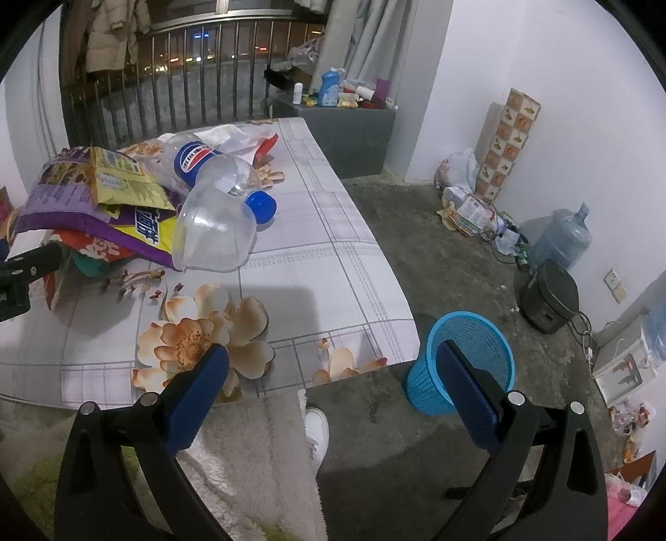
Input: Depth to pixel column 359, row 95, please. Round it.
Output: ~1.06 metres.
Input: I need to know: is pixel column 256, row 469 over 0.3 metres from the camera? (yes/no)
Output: No.
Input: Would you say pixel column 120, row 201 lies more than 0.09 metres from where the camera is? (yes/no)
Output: Yes.
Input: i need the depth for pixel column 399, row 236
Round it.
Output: ~1.06 metres.
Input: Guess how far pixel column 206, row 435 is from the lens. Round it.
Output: ~0.15 metres.
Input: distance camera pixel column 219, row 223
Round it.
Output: ~0.20 metres.
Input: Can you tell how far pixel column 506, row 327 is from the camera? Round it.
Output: ~0.81 metres.
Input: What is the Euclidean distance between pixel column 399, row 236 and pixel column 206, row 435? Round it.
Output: ~1.04 metres.
